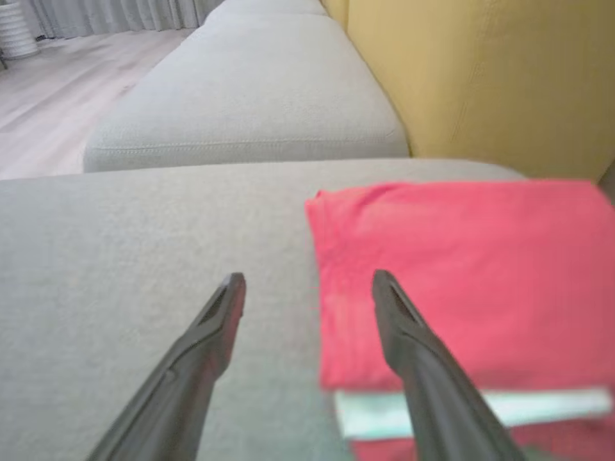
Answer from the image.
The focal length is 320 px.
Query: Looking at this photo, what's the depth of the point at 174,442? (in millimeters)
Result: ~56 millimeters
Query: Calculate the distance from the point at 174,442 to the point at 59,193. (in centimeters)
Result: ~35.5 centimeters
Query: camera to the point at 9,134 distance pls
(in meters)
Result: ~1.368 meters
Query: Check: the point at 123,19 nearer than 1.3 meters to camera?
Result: no
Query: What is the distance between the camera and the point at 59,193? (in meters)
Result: ~0.317 meters
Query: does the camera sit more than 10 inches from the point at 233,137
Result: yes
